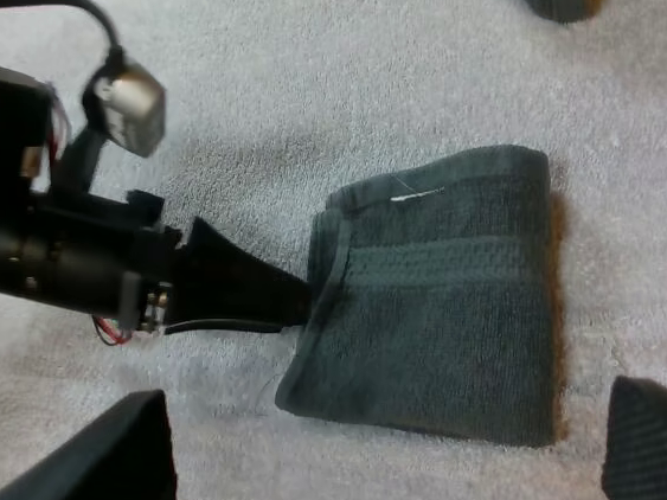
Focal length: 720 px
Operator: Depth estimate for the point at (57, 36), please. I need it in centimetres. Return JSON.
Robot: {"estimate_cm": 67.1}
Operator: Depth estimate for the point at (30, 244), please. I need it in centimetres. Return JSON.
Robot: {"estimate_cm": 34.9}
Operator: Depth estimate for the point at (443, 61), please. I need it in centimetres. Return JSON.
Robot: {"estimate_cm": 45.5}
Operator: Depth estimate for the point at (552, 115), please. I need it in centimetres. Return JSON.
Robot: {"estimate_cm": 40.6}
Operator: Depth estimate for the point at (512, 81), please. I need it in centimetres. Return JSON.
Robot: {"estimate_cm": 42.6}
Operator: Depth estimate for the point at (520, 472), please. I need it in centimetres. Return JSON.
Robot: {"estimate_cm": 34.7}
